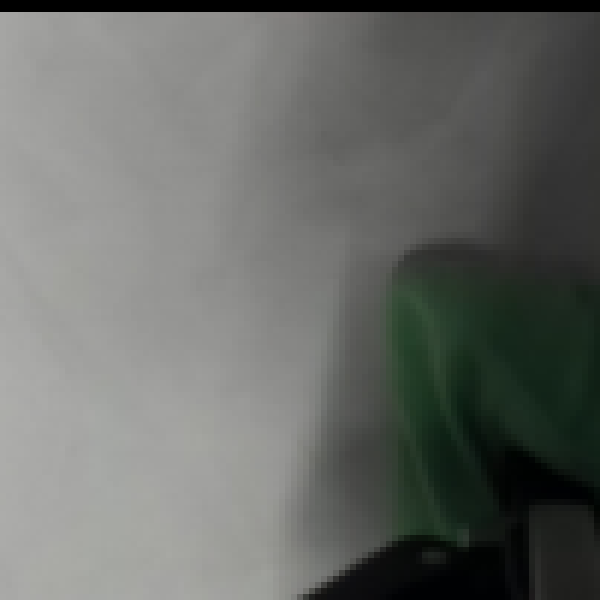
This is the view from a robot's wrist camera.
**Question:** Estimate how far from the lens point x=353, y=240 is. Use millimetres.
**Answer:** 168 millimetres

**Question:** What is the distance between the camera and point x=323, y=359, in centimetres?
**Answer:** 17.0 centimetres

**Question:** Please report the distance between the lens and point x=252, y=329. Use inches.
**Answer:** 6.8 inches

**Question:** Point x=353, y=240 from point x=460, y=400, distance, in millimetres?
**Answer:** 45 millimetres

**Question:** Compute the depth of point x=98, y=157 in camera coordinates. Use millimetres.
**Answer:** 175 millimetres

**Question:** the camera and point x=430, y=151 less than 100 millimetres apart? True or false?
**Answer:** false

